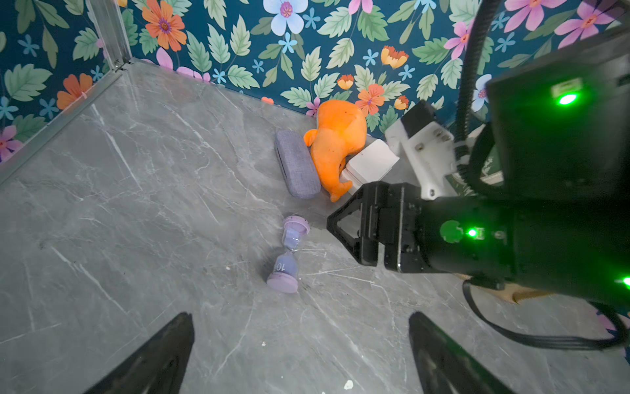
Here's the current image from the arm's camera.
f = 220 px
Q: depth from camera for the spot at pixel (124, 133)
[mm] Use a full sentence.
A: By my estimate, the spot at pixel (124, 133) is 381 mm from the camera.
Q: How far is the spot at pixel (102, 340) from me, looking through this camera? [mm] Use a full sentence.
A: The depth of the spot at pixel (102, 340) is 237 mm.
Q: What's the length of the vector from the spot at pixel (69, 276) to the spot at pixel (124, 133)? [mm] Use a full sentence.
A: The vector from the spot at pixel (69, 276) to the spot at pixel (124, 133) has a length of 230 mm.
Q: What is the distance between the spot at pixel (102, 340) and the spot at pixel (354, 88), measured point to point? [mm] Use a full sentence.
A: The direct distance between the spot at pixel (102, 340) and the spot at pixel (354, 88) works out to 604 mm.
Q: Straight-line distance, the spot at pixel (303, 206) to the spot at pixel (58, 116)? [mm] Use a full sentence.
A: The segment joining the spot at pixel (303, 206) and the spot at pixel (58, 116) has a length of 429 mm.
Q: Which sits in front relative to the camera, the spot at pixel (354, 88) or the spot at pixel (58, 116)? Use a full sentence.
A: From the camera's viewpoint, the closer of the spot at pixel (354, 88) and the spot at pixel (58, 116) is the spot at pixel (58, 116).
